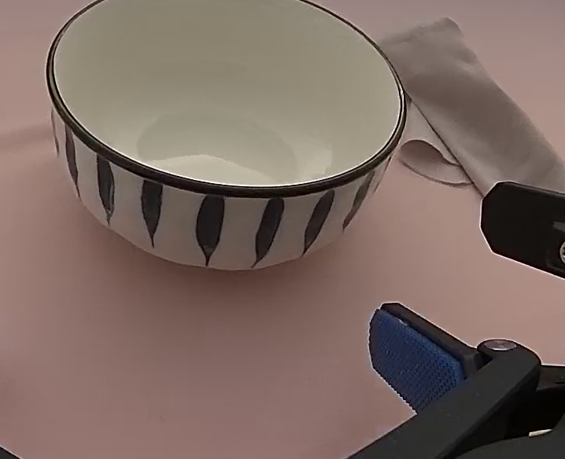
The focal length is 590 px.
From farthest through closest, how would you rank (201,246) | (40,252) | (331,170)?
(331,170)
(40,252)
(201,246)

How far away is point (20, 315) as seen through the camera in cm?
16.2

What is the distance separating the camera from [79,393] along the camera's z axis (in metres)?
0.152

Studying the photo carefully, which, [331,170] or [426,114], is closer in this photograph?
[331,170]

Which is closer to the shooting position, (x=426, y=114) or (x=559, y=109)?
(x=426, y=114)

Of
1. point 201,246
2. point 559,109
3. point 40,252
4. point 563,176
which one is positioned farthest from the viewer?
point 559,109

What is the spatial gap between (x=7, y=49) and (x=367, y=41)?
0.540 ft

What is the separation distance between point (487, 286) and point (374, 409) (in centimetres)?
6.9

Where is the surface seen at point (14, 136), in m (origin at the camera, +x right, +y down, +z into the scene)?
(-0.103, -0.035, 0.208)

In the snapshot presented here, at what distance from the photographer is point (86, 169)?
14.7cm

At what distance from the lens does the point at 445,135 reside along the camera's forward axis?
250mm

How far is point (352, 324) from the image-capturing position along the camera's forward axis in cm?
18.6

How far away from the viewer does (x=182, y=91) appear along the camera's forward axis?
0.212 metres

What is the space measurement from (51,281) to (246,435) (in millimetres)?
76

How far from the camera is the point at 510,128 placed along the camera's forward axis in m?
0.243

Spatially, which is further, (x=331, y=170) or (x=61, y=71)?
(x=331, y=170)

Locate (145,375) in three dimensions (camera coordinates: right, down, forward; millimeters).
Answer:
(-38, 42, 160)

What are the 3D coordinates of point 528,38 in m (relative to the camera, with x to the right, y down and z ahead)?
(0.167, -0.120, 0.351)

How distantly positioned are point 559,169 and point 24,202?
0.221m

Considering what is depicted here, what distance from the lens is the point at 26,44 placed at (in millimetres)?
249

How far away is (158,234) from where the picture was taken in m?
0.154

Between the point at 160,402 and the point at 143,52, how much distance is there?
0.121 meters
